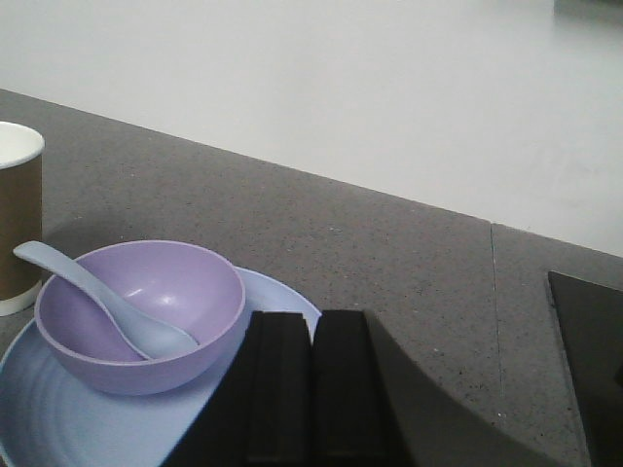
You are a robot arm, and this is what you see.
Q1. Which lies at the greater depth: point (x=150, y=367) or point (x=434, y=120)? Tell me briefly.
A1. It would be point (x=434, y=120).

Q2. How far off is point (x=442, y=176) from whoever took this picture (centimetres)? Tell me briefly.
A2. It's about 65.0 cm away.

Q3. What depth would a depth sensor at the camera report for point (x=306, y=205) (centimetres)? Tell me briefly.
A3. It's 61.3 cm away.

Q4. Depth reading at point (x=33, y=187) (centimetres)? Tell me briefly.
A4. Depth: 35.0 cm.

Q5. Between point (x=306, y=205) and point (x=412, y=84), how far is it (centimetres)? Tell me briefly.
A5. Around 20.4 cm, point to point.

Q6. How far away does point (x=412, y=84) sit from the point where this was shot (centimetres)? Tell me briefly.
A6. Point (x=412, y=84) sits about 61.3 cm away.

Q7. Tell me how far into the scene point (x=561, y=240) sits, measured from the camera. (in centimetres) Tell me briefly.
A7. 63.8 cm, roughly.

